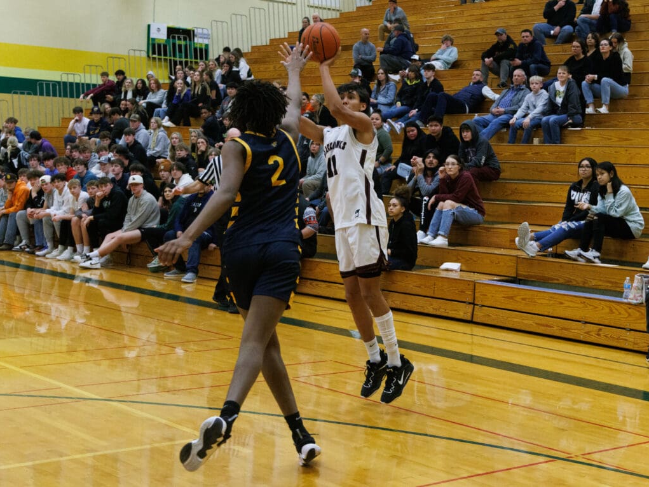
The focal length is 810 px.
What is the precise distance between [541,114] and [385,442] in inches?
296

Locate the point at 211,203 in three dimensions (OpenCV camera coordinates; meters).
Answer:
(-0.47, -0.17, 3.34)

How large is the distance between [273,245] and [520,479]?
5.04ft

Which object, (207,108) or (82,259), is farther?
(207,108)

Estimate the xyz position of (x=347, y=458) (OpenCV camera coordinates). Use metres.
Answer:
(0.11, 1.03, 3.87)

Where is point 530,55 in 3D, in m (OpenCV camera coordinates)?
(3.08, -2.81, 12.06)

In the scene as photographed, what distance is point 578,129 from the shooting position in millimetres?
10337

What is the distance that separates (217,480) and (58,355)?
9.66 ft

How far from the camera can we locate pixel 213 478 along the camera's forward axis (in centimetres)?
356

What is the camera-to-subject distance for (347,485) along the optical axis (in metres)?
3.51

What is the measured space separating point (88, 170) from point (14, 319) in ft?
22.2

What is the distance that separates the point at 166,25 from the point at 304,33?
16410 millimetres

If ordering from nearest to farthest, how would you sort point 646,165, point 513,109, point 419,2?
1. point 646,165
2. point 513,109
3. point 419,2

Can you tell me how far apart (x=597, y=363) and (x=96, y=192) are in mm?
7921

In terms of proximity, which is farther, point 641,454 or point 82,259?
point 82,259

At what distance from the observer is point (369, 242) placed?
4.93 metres

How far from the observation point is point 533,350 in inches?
261

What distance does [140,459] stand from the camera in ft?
12.3

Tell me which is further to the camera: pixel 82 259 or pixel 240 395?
pixel 82 259

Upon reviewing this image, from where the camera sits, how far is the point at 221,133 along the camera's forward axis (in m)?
13.8

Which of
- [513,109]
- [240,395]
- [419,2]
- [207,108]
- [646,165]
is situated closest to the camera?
[240,395]

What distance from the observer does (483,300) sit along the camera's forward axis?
7.71 m

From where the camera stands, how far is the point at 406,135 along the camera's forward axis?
10571 millimetres
